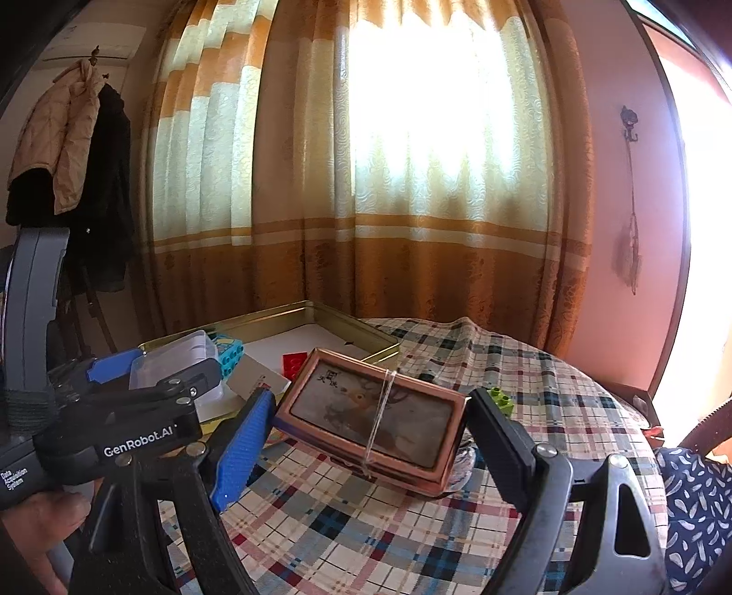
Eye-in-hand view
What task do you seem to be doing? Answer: I seem to be moving a string-tied rectangular box into or out of a shallow open container.
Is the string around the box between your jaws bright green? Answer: No, the string around the box is whitish.
Is pixel (x=435, y=283) set back farther from the camera than pixel (x=241, y=502)? Answer: Yes
Of pixel (x=368, y=545) and pixel (x=476, y=283), which lies nearer to the camera? Answer: Pixel (x=368, y=545)
camera distance: pixel (x=428, y=515) less than pixel (x=587, y=410)? Answer: Yes
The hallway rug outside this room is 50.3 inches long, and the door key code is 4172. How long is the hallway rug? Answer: 50.3 inches
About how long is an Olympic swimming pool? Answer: 50 metres
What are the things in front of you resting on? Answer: A table with a plaid cloth
Which has the larger distance to the camera, pixel (x=539, y=163) or the spot at (x=526, y=366)? Answer: Pixel (x=539, y=163)
